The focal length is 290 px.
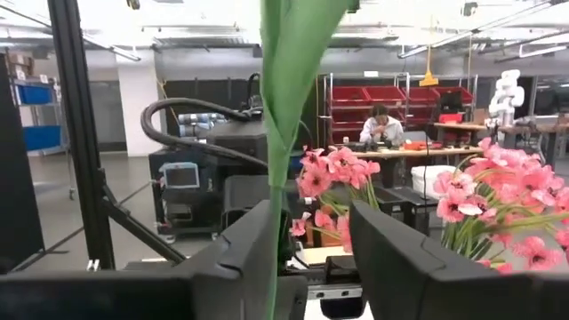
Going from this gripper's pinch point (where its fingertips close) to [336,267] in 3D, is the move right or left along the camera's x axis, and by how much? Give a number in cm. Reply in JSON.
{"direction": "right", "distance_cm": 3.1}

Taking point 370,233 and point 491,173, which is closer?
point 370,233

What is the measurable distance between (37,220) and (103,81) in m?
3.07

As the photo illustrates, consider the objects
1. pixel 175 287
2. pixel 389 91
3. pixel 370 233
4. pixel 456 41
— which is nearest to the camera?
pixel 175 287

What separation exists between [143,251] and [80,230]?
102.7cm

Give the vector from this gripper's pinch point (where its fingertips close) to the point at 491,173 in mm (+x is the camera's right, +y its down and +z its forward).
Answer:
(168, -8, 138)

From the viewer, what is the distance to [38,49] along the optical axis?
3.64m

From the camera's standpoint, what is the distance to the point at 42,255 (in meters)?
2.52

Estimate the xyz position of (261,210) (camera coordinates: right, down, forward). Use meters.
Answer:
(-0.008, 0.016, 0.093)

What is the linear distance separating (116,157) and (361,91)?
175.41 inches

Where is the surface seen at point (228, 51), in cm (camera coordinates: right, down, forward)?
(-96.9, -184.1, 478.1)

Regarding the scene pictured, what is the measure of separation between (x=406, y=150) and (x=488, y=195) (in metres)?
3.10

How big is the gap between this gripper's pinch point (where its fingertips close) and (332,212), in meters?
0.24

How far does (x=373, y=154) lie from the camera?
3.04 metres

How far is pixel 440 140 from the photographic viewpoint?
3697 millimetres

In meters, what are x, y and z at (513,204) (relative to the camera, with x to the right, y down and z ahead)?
(0.185, 0.035, 0.232)

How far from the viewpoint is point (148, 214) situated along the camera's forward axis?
333.3 cm

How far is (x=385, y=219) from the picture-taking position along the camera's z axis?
87 millimetres

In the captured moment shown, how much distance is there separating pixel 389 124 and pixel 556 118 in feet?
5.66

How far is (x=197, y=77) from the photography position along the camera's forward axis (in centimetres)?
480.4

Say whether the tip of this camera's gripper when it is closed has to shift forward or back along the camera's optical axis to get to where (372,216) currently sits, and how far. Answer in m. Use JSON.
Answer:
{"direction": "back", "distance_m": 0.020}

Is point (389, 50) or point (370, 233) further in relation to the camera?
point (389, 50)

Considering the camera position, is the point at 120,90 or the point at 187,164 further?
the point at 120,90

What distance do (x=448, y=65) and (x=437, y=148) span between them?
2.25 meters

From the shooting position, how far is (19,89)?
10.606 ft

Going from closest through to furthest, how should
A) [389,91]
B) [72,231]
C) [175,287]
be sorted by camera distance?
1. [175,287]
2. [72,231]
3. [389,91]

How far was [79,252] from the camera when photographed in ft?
8.41
